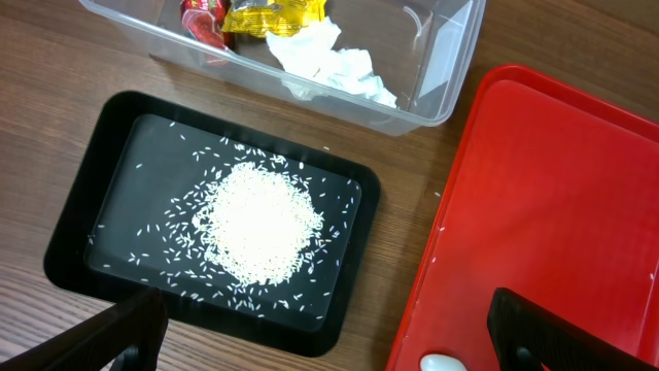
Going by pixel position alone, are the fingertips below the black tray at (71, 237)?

Yes.

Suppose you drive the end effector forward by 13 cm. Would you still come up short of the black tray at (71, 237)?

Yes.

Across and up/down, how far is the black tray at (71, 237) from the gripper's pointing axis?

23.5 cm to the left, 10.2 cm down.

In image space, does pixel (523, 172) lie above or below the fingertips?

Above.

